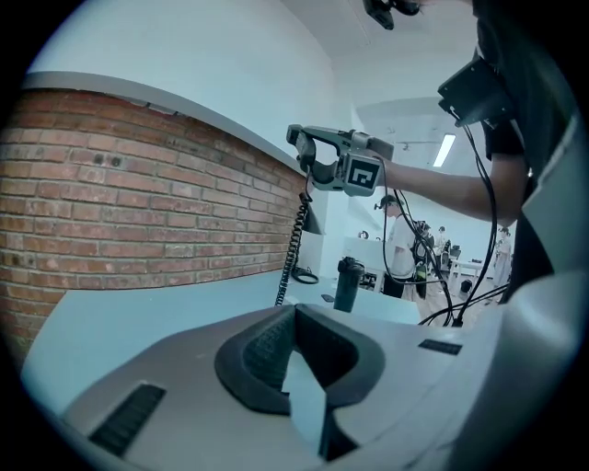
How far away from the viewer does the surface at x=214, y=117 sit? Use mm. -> 384
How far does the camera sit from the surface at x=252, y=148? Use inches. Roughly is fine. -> 25
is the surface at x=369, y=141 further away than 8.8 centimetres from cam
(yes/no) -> Yes.
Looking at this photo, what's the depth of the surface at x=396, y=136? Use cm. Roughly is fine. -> 209
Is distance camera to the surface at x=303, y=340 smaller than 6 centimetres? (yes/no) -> No.
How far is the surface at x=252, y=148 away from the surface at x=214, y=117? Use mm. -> 275
